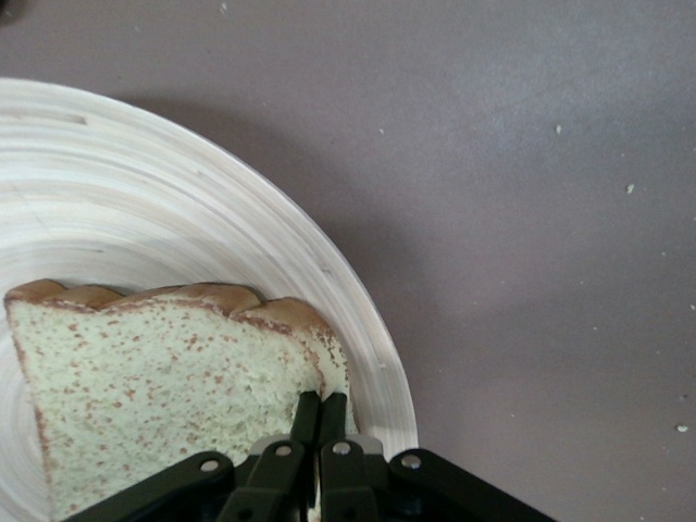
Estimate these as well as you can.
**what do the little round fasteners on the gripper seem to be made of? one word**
metal

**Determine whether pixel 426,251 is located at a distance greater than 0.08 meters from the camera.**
Yes

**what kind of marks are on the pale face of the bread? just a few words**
small reddish-brown speckles

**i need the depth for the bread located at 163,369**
0.161 meters

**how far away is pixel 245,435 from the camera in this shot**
0.167 meters

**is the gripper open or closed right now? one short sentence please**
the gripper looks closed, with its two tips together.

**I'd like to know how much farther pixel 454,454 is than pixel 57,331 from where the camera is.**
0.047 meters

